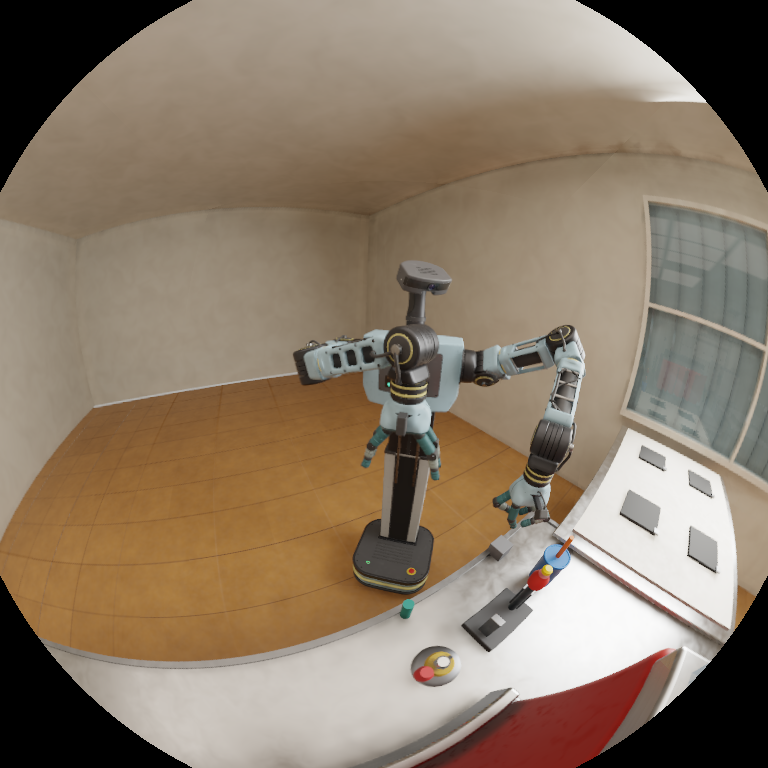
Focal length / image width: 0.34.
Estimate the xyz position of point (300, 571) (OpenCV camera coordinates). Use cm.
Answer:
(-52.9, 118.8, 127.9)

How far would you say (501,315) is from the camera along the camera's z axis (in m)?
2.592

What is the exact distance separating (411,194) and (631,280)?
3345 mm

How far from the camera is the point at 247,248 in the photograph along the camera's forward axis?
369.4 centimetres

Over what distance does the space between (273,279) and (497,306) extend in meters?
3.764

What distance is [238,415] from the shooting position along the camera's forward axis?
3.152m

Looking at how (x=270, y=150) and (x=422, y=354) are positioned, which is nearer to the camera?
(x=422, y=354)

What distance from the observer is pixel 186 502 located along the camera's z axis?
160.3 cm

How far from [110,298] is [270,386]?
365.5 centimetres

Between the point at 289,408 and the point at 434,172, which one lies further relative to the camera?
the point at 289,408

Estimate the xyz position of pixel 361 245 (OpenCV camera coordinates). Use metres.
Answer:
(-0.460, -2.833, 4.759)

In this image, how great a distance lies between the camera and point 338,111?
126.3cm

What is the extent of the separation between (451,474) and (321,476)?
1214mm

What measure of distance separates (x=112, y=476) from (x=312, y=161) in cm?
422.0

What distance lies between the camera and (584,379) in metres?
1.868

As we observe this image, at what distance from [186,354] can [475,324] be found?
474.0cm

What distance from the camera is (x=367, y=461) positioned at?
458 mm

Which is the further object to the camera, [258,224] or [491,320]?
[258,224]

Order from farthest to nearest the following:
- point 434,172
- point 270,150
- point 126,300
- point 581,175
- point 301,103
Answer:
1. point 126,300
2. point 434,172
3. point 270,150
4. point 581,175
5. point 301,103

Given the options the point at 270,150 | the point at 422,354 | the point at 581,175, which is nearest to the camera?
the point at 422,354

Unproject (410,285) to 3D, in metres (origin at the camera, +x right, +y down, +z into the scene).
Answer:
(0.074, -0.274, 0.681)

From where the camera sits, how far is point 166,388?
363.3 centimetres

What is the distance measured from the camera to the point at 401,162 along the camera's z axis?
226.0cm
